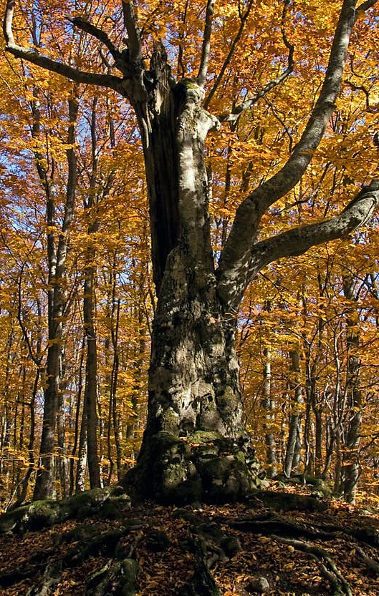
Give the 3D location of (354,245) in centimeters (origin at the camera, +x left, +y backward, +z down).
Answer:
(-237, -732, -78)

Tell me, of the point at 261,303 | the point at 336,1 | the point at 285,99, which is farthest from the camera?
the point at 261,303

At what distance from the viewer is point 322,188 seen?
9922mm

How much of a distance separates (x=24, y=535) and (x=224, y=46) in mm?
7578

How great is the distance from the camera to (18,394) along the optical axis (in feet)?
54.2

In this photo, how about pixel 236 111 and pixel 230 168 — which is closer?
pixel 236 111

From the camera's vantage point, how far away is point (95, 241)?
819 cm

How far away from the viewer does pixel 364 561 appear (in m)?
3.62

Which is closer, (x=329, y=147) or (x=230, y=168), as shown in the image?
(x=329, y=147)

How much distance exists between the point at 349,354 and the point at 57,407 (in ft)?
18.3

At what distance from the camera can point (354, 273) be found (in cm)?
855

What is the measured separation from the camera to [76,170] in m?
10.4

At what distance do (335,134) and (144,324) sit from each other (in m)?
8.27

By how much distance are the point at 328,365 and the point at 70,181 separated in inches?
239

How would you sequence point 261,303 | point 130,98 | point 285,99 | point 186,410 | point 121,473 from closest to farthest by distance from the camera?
point 186,410
point 130,98
point 285,99
point 261,303
point 121,473

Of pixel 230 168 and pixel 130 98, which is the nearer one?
pixel 130 98

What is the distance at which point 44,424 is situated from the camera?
9352 millimetres

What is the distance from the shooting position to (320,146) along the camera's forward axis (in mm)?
6783

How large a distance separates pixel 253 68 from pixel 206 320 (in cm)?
594

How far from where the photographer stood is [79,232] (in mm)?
8883

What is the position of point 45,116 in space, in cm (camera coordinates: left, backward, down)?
(322, -1076, -407)

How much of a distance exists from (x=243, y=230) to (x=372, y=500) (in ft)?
15.5

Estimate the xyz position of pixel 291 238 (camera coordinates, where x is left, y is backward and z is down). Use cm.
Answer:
(-101, -501, -60)
